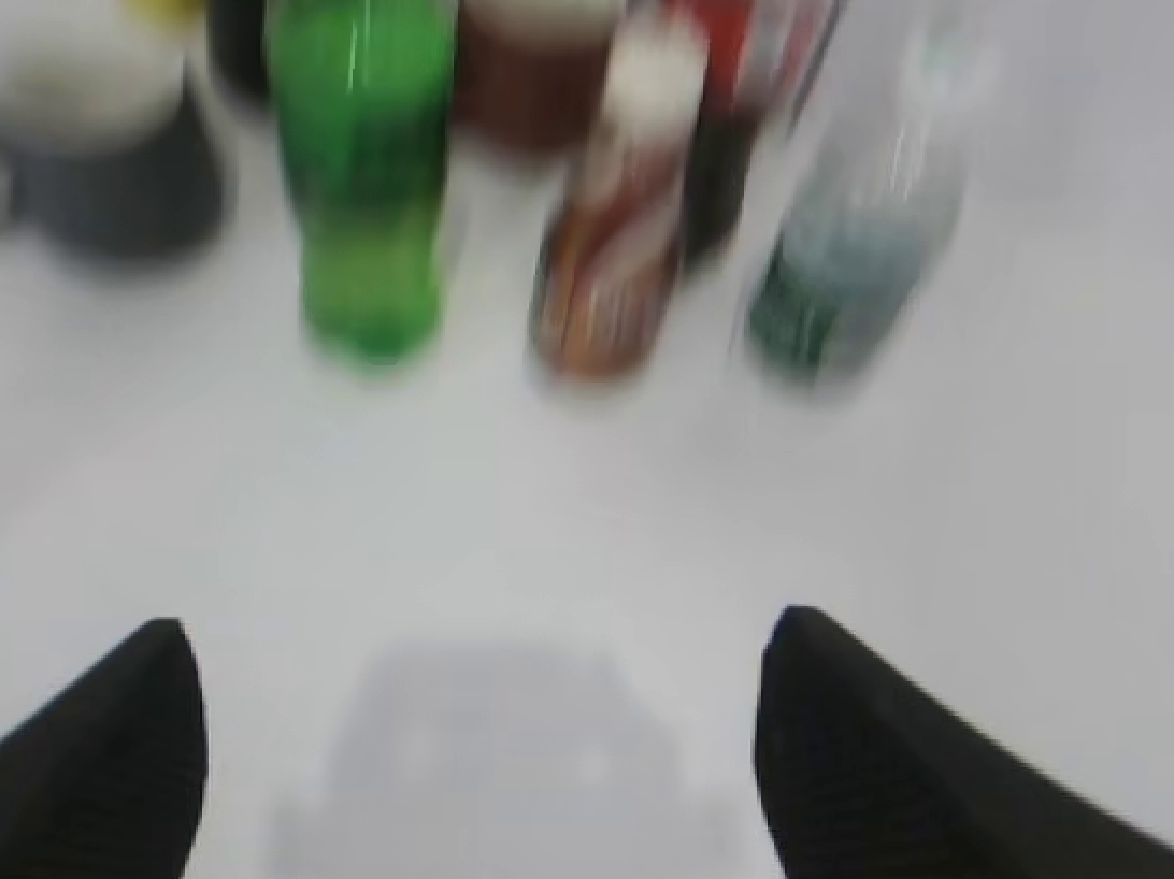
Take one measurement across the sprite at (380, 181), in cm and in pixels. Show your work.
Actual size ~ 5.6 cm
Edge pixels: (287, 181), (444, 181)
Size in the image = 444 - 287 = 157 px
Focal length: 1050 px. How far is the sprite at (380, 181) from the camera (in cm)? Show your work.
Depth = focal length * actual size / size in the image = 1050 * 5.6 / 157 = 37.5 cm
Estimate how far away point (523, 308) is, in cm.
47.2
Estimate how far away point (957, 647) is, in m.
0.394
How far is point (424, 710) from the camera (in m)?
0.371
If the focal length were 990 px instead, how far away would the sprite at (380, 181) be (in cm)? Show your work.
Depth = focal length * actual size / size in the image = 990 * 5.6 / 157 = 35.3 cm
